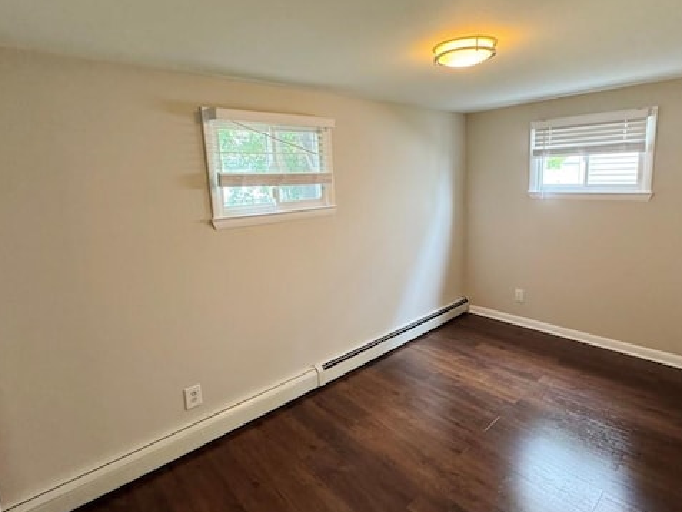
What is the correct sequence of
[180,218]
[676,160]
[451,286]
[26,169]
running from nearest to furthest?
1. [26,169]
2. [180,218]
3. [676,160]
4. [451,286]

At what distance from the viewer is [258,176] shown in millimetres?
2256

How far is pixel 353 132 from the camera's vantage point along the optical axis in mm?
2792

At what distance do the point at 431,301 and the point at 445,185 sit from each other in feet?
3.95

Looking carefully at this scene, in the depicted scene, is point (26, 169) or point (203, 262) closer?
point (26, 169)

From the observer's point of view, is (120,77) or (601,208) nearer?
(120,77)

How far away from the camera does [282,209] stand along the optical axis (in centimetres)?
250

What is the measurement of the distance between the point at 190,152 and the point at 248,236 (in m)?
0.60

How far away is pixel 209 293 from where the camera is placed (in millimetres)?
2247

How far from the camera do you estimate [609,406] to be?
7.75 feet

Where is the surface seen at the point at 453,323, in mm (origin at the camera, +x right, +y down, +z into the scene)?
(1208, 703, 3829)

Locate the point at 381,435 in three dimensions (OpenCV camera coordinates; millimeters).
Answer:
(256, 1089, 2288)

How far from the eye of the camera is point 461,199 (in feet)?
12.7

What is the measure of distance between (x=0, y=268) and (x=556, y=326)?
395cm

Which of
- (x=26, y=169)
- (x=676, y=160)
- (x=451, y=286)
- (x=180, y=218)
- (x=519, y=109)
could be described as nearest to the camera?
(x=26, y=169)

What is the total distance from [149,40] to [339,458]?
7.51 feet

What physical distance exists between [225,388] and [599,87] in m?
3.49

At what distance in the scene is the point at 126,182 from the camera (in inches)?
73.9

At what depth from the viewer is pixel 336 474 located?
6.63 feet

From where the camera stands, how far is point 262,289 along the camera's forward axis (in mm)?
2471

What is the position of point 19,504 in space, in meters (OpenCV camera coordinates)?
(-1.45, 1.11, 1.81)

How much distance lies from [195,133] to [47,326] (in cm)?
117

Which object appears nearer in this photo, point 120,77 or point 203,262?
point 120,77
